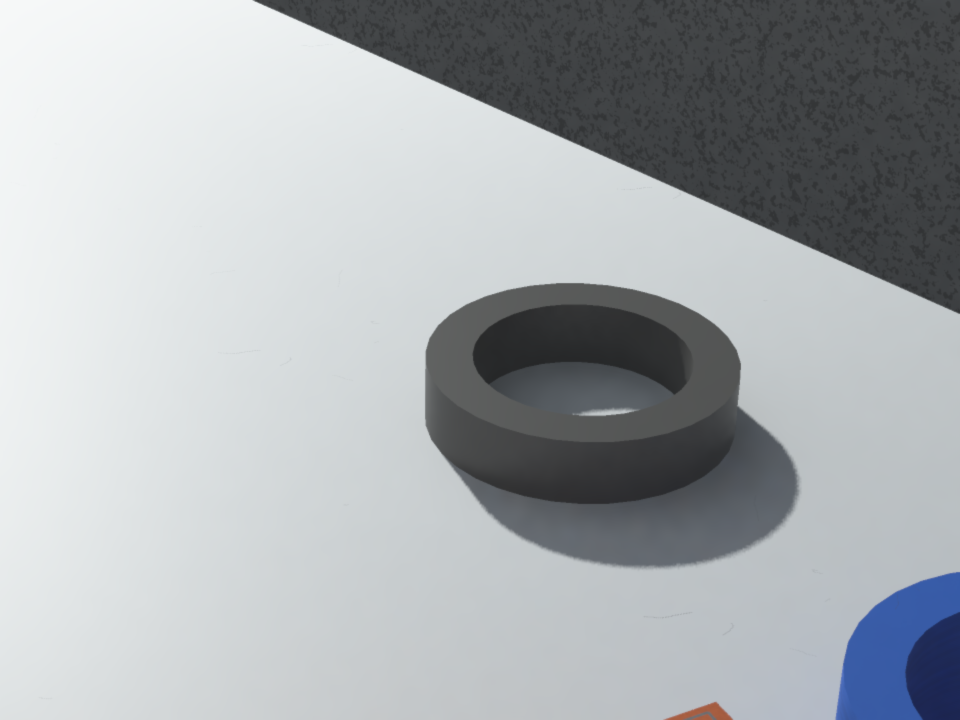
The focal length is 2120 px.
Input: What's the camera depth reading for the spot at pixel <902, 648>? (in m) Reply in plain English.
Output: It's about 0.550 meters away.
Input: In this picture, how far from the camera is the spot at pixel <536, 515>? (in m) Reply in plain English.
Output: Somewhere near 0.686 meters.
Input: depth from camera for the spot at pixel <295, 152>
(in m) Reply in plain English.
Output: 0.923 meters, roughly.
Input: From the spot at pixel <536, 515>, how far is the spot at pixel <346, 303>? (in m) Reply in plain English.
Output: Around 0.156 meters, point to point.
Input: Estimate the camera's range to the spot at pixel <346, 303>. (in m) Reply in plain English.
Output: That's 0.806 meters.
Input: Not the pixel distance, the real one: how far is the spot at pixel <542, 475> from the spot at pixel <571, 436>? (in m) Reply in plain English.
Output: Just about 0.017 meters.
